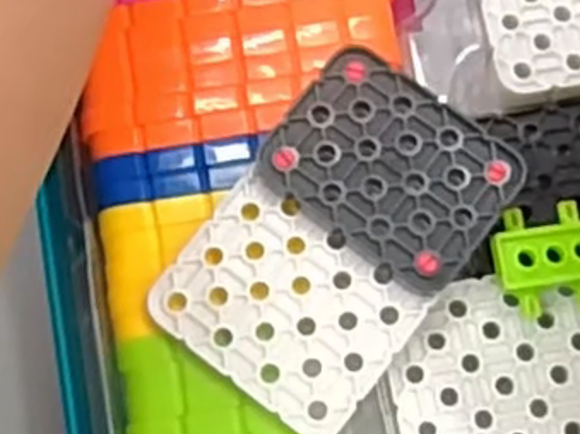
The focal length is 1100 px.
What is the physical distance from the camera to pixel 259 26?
0.26 m

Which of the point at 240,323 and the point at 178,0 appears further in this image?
the point at 178,0

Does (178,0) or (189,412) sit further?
(178,0)

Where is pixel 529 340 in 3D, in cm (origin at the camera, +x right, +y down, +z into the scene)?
(5.4, 2.8, 24.7)

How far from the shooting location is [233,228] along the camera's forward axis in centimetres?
24.2

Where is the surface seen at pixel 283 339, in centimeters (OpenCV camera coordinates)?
(-0.1, 2.6, 23.6)

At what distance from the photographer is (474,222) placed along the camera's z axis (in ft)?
0.77

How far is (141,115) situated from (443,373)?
0.297ft

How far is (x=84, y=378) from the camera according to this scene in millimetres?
237

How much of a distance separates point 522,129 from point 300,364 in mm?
78

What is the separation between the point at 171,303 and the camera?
0.778 ft

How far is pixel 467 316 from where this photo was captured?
0.25 metres

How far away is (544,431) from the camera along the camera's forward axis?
241mm

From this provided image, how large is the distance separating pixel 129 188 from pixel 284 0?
58 mm

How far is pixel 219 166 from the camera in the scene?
0.829 ft

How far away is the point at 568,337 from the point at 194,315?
8.5cm

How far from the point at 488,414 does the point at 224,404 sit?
58mm

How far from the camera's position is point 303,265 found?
239mm

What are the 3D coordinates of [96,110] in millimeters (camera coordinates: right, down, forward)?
(-44, -25, 255)
